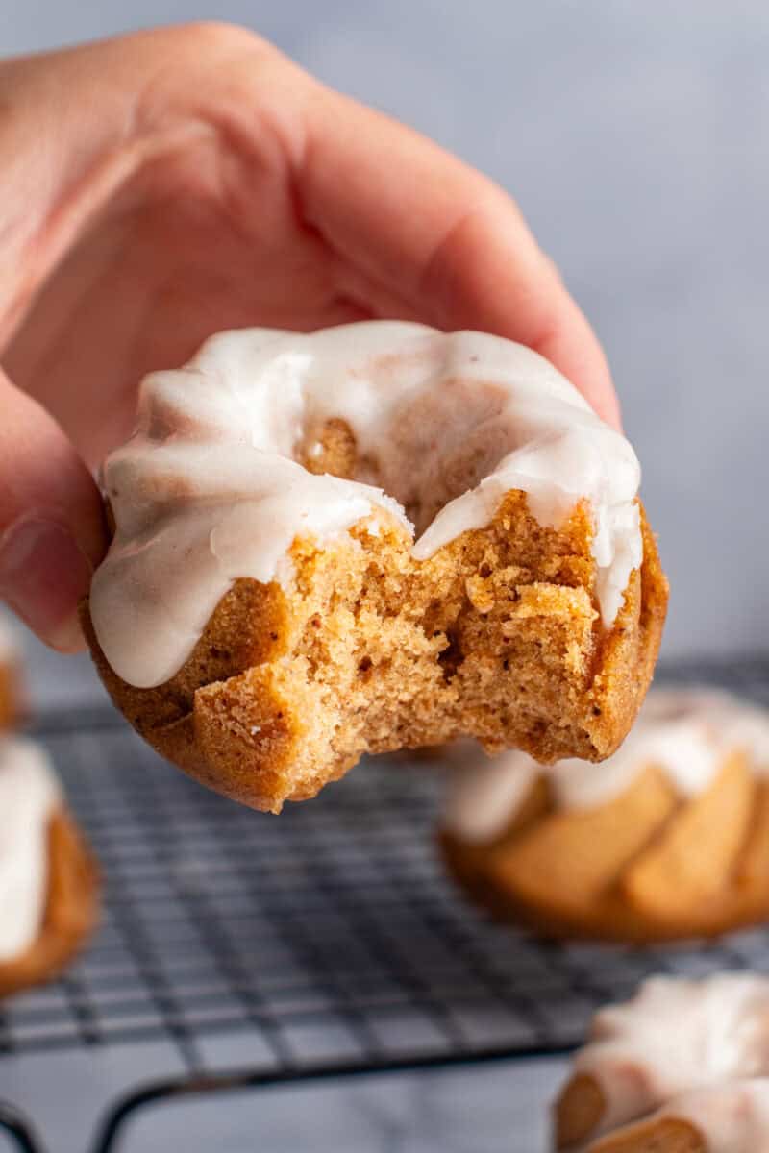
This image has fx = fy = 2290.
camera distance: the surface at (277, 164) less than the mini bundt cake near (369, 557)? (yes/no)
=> no
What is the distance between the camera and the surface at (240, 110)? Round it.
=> approximately 39 centimetres
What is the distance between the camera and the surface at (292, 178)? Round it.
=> approximately 40 centimetres
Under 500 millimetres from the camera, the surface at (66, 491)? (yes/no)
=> yes
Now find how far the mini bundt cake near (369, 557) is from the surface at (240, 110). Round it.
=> approximately 13 centimetres
